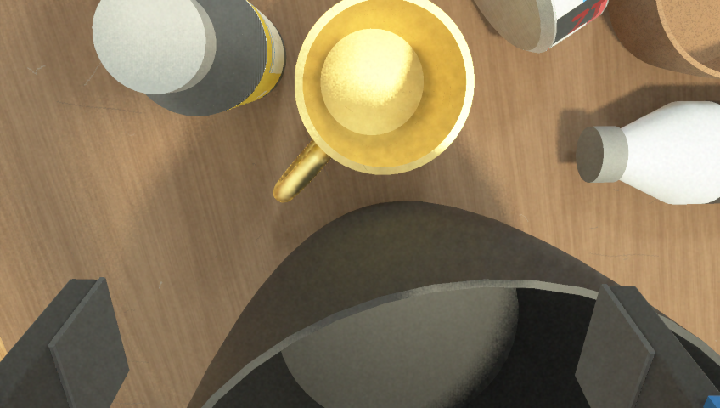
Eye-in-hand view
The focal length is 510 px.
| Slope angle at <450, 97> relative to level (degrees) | 85° |
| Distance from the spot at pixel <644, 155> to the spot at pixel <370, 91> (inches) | 5.7 inches |
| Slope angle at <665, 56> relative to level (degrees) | 85° |
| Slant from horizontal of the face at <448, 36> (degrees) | 85° |
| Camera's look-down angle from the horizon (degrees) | 75° |
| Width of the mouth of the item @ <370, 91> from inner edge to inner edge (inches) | 2.7 inches |
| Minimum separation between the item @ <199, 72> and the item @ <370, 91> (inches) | 0.4 inches |
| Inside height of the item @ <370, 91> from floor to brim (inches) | 2.7 inches |
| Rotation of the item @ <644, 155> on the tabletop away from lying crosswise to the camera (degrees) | 0° |
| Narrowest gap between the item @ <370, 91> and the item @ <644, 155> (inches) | 3.2 inches |
